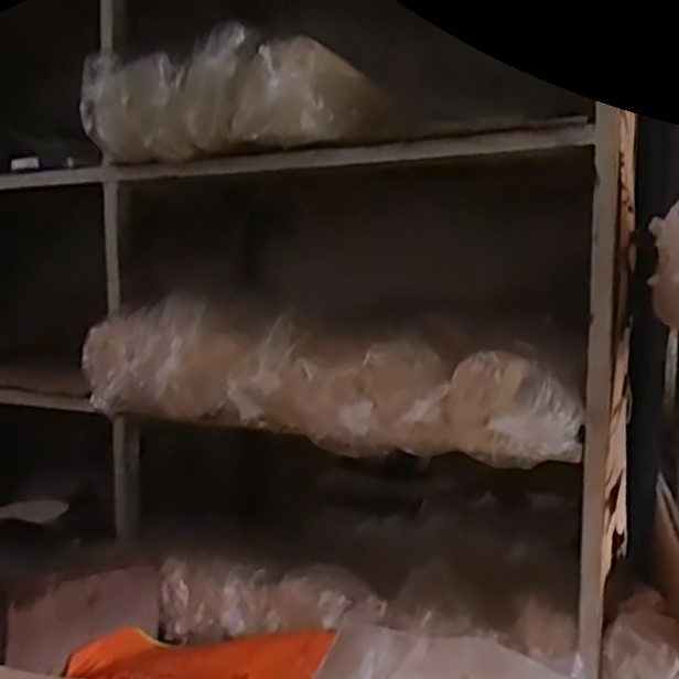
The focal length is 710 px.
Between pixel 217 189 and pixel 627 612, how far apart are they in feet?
3.118

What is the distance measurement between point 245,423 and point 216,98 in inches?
17.36

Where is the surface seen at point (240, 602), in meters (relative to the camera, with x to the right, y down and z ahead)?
(-0.147, 0.393, 1.068)

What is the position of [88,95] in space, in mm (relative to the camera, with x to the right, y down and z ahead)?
(-373, -363, 1062)

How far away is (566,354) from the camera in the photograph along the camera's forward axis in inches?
41.97

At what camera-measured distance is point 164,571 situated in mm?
1080

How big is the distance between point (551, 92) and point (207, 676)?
102.0 cm

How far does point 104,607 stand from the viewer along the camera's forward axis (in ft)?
3.295

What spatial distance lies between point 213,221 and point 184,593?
0.675m

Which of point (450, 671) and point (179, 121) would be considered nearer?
point (450, 671)

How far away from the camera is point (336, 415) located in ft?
2.996

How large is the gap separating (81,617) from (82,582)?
1.90 inches

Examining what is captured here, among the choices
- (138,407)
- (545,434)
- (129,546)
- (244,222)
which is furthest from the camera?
(244,222)

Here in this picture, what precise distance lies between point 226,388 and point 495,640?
477 mm

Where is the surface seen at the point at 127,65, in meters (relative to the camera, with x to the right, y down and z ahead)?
(-0.304, -0.392, 1.022)

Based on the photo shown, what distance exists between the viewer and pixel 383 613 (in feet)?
3.268

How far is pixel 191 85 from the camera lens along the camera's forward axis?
98.7cm

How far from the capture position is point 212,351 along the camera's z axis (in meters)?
0.984

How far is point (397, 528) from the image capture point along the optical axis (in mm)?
1272

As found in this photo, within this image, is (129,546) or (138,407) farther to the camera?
(129,546)

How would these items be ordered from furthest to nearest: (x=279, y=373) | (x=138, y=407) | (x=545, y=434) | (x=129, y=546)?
(x=129, y=546), (x=138, y=407), (x=279, y=373), (x=545, y=434)

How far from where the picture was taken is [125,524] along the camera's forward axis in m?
1.191

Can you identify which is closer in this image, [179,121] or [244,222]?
[179,121]
